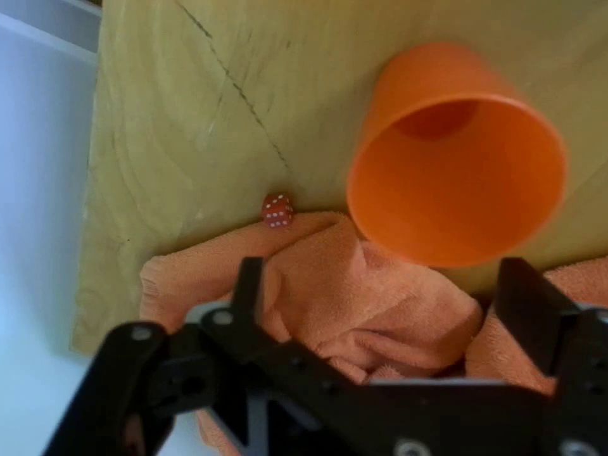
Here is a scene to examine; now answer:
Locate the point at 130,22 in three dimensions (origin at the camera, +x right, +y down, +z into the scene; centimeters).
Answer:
(-8.6, -10.2, 22.8)

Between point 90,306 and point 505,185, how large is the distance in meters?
0.330

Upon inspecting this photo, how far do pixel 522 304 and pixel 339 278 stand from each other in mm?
137

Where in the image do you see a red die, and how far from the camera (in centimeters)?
(278, 211), 27.8 centimeters

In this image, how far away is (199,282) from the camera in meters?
0.322

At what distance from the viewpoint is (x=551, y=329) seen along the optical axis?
13.1cm

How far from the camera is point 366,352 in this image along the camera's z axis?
0.328 metres

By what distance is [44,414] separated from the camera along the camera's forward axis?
44.0 cm

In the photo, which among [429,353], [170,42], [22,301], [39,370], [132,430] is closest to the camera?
[132,430]

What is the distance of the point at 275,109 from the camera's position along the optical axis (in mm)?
250

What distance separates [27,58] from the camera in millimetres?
803

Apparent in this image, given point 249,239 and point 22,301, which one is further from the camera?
point 22,301

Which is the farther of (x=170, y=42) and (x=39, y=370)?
(x=39, y=370)

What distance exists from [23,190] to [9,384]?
0.278 metres

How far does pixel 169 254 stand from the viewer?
33.2cm

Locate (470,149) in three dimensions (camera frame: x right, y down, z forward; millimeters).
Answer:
(82, -39, 233)

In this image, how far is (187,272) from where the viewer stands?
0.317 meters

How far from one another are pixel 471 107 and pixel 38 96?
0.747 meters
